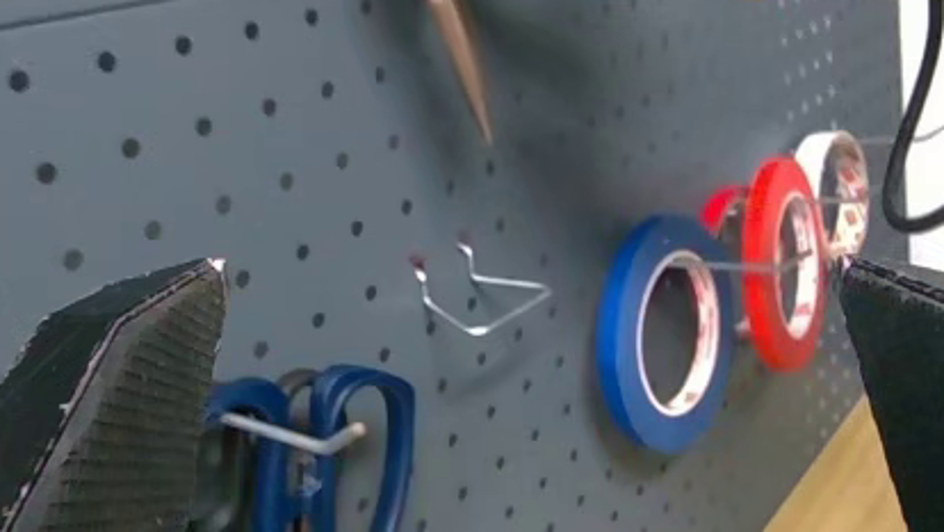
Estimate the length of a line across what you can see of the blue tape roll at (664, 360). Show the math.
Physical size ≈ 11.1 cm
Edges: (664, 218), (664, 453)
Size in pixels = 453 - 218 = 235 px
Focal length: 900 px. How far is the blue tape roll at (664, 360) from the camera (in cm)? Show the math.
Depth = focal length · physical size / size in pixels = 900 · 11.1 / 235 = 42.5 cm
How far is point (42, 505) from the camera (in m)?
0.063
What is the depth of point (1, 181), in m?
0.229
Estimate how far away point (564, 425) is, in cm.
40.9
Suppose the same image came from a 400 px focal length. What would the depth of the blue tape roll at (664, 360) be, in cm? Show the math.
Depth = focal length · physical size / size in pixels = 400 · 11.1 / 235 = 18.9 cm
